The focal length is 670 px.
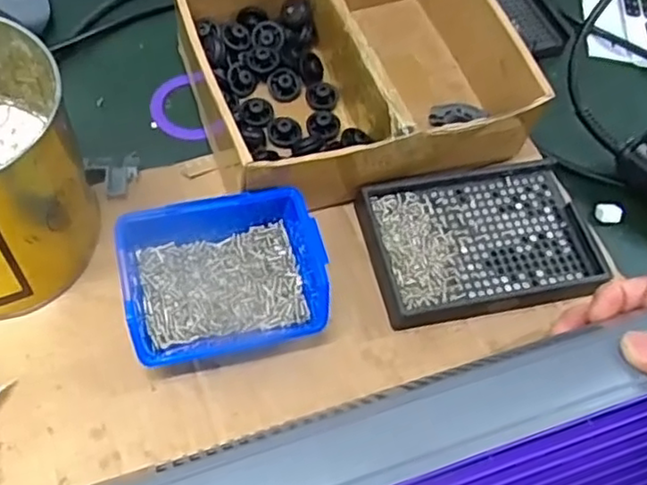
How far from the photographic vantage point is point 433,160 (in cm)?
42.0

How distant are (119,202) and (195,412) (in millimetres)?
143

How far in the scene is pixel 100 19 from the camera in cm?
49.4

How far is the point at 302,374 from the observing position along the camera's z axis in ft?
1.280

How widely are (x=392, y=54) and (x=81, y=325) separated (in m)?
0.308

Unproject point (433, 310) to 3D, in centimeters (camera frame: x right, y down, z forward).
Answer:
(6.2, 3.9, 39.7)

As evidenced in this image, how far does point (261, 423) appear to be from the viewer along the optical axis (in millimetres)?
371

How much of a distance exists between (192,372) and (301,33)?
258 millimetres

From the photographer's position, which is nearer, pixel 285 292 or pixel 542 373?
pixel 542 373

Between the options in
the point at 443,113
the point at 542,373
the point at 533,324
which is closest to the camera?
the point at 542,373

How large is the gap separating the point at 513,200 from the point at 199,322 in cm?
21.9

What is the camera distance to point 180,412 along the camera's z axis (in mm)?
368

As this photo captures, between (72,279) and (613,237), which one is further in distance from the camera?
(613,237)

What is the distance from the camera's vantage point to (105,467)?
0.349 meters

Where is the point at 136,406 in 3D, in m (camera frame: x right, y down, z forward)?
(-0.103, 0.089, 0.365)

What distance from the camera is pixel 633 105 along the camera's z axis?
21.01 inches

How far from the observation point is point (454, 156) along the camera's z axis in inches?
16.98

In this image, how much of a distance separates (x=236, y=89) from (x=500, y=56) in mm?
183

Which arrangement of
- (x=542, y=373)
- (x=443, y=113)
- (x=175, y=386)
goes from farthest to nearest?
(x=443, y=113), (x=175, y=386), (x=542, y=373)

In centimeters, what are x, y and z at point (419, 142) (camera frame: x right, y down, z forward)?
(5.7, -6.0, 39.9)

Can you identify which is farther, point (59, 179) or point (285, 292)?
point (285, 292)

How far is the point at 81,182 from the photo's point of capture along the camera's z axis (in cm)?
37.5

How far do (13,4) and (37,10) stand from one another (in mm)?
17
